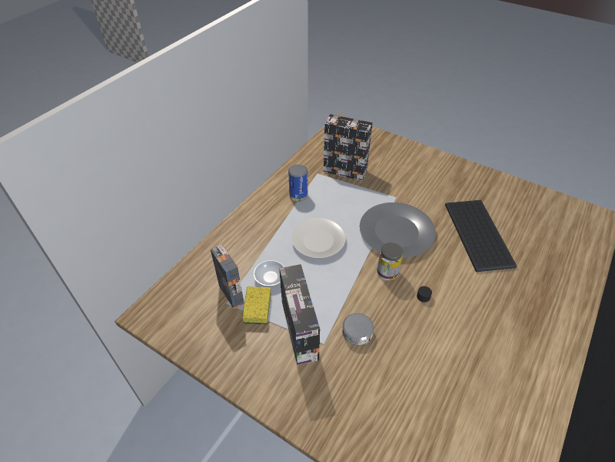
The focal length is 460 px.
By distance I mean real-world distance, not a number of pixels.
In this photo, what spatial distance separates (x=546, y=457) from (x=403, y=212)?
2.696ft

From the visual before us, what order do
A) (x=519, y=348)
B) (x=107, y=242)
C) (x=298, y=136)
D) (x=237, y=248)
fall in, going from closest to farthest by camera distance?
(x=519, y=348), (x=107, y=242), (x=237, y=248), (x=298, y=136)

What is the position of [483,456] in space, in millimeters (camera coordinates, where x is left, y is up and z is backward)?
(-406, -521, -1074)

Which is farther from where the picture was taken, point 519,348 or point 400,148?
point 400,148

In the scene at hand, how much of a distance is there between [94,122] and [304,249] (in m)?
0.699

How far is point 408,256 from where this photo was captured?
4.790 ft

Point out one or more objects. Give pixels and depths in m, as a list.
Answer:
- bowl (267, 272): 1.432 m
- jar (390, 261): 1.352 m
- can (297, 182): 1.584 m
- box (347, 146): 1.645 m

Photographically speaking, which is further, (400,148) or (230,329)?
(400,148)

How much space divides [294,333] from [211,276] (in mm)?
412

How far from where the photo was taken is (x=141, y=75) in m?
1.257

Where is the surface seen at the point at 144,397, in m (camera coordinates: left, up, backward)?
(0.677, -0.690, -1.927)

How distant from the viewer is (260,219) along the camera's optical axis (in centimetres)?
159.7

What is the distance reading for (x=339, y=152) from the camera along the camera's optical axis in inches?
66.00

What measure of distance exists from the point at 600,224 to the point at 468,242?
19.00 inches

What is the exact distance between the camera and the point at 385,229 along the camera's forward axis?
1556 millimetres

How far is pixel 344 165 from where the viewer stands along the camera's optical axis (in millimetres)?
1712

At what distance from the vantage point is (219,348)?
1.265 m

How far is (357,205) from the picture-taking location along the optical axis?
164.1cm
